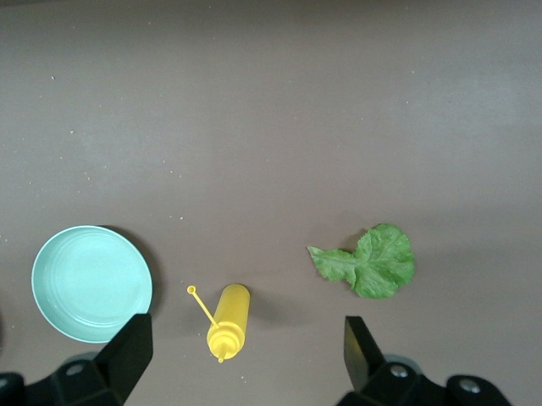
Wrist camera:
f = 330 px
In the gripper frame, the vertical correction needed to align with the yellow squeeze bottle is 123 mm down.
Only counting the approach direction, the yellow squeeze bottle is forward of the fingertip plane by 223 mm.
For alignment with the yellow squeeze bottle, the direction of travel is left.
